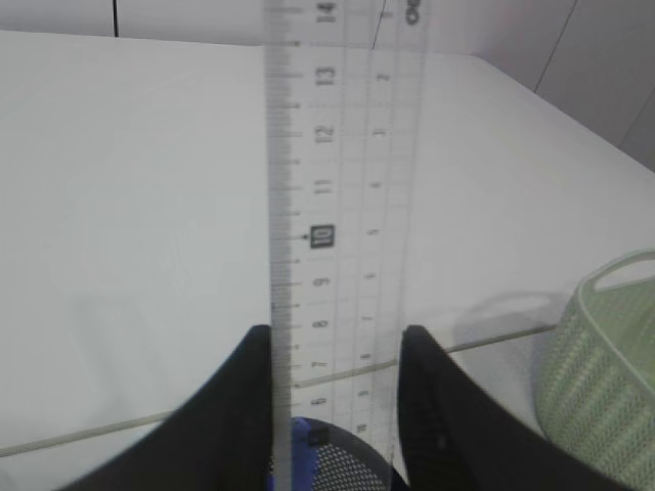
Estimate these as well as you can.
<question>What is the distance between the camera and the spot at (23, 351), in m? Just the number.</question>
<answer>0.285</answer>
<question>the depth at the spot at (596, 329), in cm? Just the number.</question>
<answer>25.3</answer>
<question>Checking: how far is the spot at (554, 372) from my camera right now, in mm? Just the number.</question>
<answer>288</answer>
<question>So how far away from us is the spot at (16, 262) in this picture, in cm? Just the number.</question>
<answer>33.7</answer>
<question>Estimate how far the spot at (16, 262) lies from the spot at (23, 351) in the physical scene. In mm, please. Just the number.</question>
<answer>78</answer>
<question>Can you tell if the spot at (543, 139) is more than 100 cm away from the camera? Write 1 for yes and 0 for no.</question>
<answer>0</answer>
